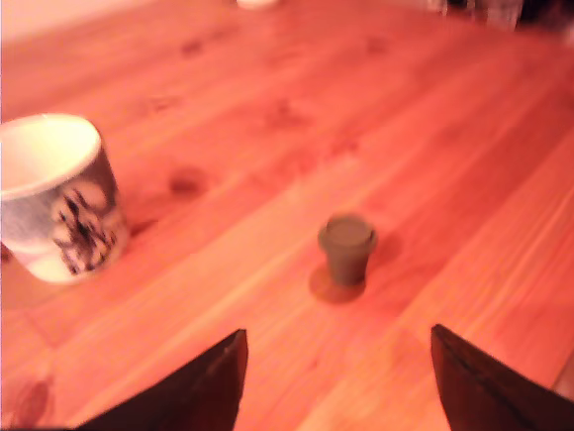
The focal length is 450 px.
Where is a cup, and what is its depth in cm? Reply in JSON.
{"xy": [54, 198], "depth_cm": 25.0}
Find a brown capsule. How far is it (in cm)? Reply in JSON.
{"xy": [346, 248], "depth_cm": 25.6}
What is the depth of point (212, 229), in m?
0.329
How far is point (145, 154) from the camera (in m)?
0.399
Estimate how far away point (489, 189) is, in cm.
35.1
